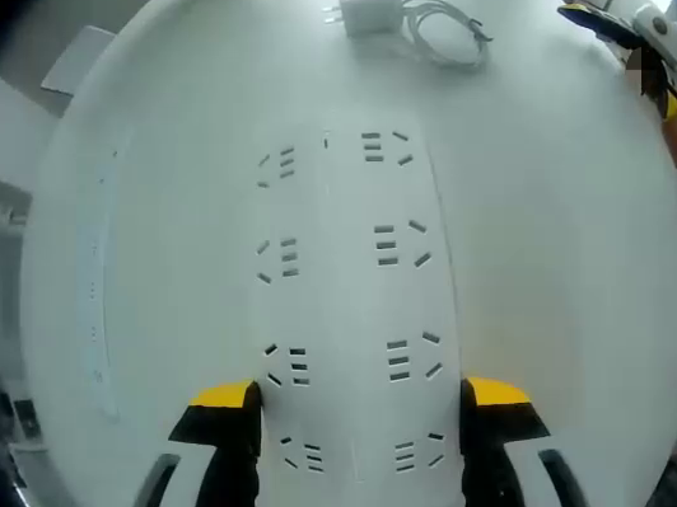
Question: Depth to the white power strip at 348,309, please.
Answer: About 95mm

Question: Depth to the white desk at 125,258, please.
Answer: About 159mm

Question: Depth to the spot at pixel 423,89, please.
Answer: About 149mm

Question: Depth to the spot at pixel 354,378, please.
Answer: About 89mm

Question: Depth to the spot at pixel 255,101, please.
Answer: About 167mm

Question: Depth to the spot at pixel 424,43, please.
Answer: About 144mm

